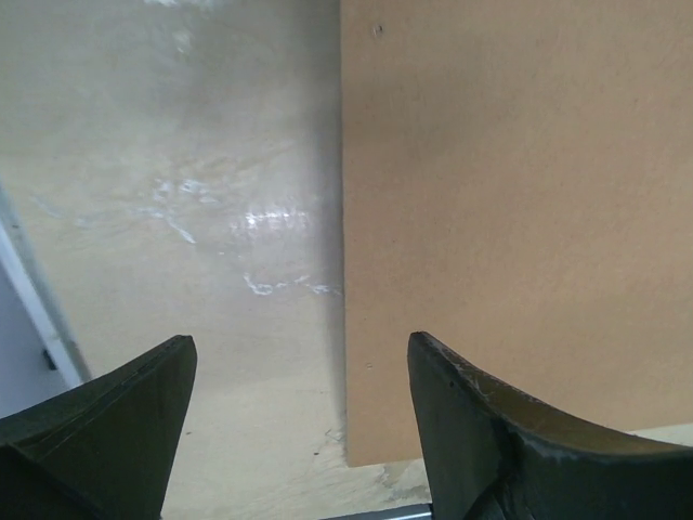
- I'd like the distance from the camera to the spot at (x=171, y=230). Roughly is fine.
- 230 mm.
- Give me the range from the camera to the spot at (x=145, y=298). Roughly is fine.
- 248 mm.
- Which is closest to the camera between the spot at (x=296, y=271) and the spot at (x=402, y=69)?
- The spot at (x=402, y=69).
